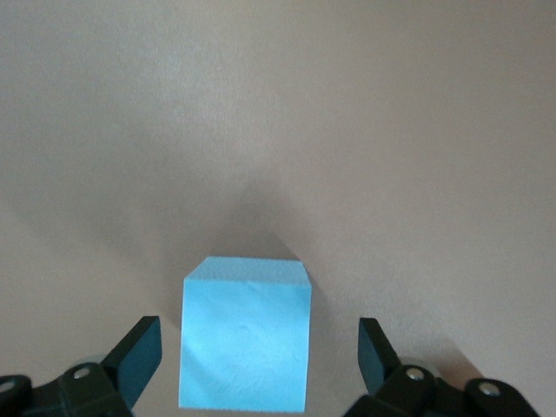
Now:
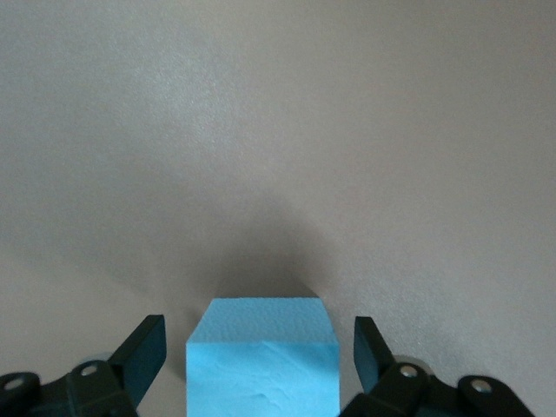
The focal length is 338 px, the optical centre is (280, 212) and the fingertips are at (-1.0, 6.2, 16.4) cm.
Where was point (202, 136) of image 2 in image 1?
[206, 114]
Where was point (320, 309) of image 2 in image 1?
[300, 268]
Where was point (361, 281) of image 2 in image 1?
[339, 248]
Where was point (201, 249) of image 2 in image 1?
[198, 214]
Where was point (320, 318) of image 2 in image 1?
[298, 272]
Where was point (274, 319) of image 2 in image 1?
[259, 270]
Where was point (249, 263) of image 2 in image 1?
[241, 227]
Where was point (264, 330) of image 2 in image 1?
[249, 276]
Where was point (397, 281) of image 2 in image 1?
[370, 250]
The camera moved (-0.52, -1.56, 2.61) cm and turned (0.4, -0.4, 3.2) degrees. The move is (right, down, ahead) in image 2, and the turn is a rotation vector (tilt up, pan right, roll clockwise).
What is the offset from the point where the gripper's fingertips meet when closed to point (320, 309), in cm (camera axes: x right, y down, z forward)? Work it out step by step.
Same point in image 1: (300, 268)
Lens distortion: small
Without the rotation = (300, 268) rotated by (-0.4, 0.4, -3.2) degrees = (306, 269)
Parallax in y = 269 - 309 = -40 px
Pixels from centre = 269 - 212 = 57 px
Depth = (focal length × move down - pixels from centre × move ahead) / parallax = (338 × (-1.56) - 57 × 2.61) / (-40) = (-527.28 - 148.77) / (-40) = -676.05 / (-40) = 16.9 cm
Right of the camera = (x - centre x) × depth / focal length = (320 - 280) × 16.9 / 338 = 2.0 cm
Down from the camera = (y - centre y) × depth / focal length = (309 - 212) × 16.9 / 338 = 4.8 cm
Offset = (right, down, depth) - fingertips = (2.0, 4.8, 16.9) - (-1.0, 6.2, 16.4) = (3.0, -1.4, 0.5) cm
Would the fingertips close on that exact spot? maybe
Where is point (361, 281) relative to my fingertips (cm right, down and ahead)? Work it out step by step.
Same point in image 1: (339, 248)
Lens distortion: small
Without the rotation = (339, 248) rotated by (-0.4, 0.4, -3.2) degrees = (343, 247)
Parallax in y = 247 - 281 = -34 px
Pixels from centre = 247 - 212 = 35 px
Depth = (focal length × move down - pixels from centre × move ahead) / parallax = (338 × (-1.56) - 35 × 2.61) / (-34) = (-527.28 - 91.35) / (-34) = -618.63 / (-34) = 18.2 cm
Right of the camera = (x - centre x) × depth / focal length = (361 - 280) × 18.2 / 338 = 4.4 cm
Down from the camera = (y - centre y) × depth / focal length = (281 - 212) × 18.2 / 338 = 3.7 cm
Offset = (right, down, depth) - fingertips = (4.4, 3.7, 18.2) - (-1.0, 6.2, 16.4) = (5.4, -2.5, 1.8) cm
Would the fingertips close on that exact spot? no
